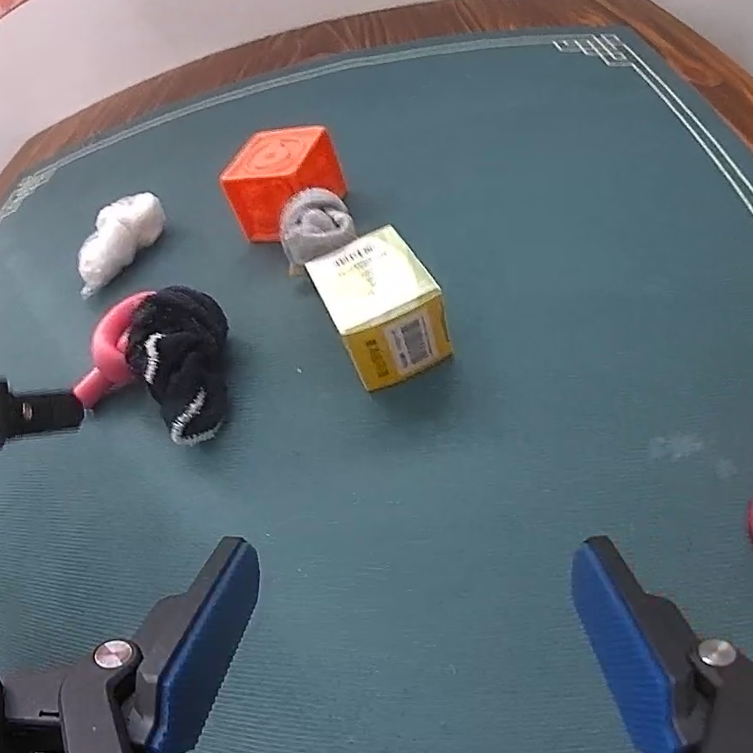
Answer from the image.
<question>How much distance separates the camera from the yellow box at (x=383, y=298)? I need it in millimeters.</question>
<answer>218</answer>
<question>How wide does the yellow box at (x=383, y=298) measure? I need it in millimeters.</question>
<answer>45</answer>
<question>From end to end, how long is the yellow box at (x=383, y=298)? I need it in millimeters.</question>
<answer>67</answer>
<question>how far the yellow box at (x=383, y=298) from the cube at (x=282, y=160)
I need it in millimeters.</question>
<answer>134</answer>
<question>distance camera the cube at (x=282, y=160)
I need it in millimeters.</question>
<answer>283</answer>
